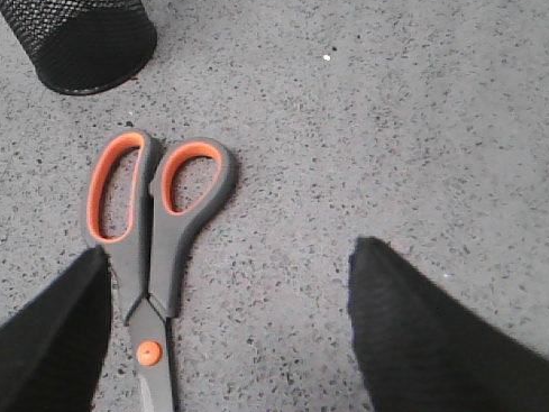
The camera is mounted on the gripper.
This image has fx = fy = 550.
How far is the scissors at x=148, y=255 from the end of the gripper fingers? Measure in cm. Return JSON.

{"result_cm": 14.9}

